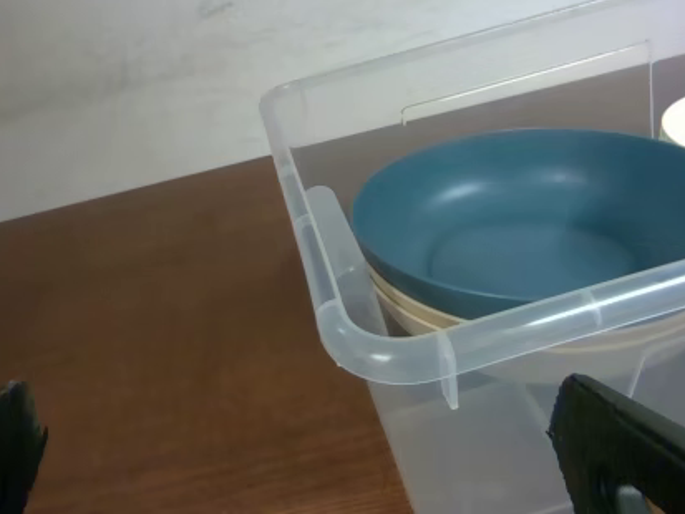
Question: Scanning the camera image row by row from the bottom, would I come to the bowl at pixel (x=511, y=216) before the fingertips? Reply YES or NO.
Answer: NO

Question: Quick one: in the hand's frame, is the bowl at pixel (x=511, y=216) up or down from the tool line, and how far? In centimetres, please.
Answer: Down 8.9 cm

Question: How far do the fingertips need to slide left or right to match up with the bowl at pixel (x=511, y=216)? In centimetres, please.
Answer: Right 14.3 cm

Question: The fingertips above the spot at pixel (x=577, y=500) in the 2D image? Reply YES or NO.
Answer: YES

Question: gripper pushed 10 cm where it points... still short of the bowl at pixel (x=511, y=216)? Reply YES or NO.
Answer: YES

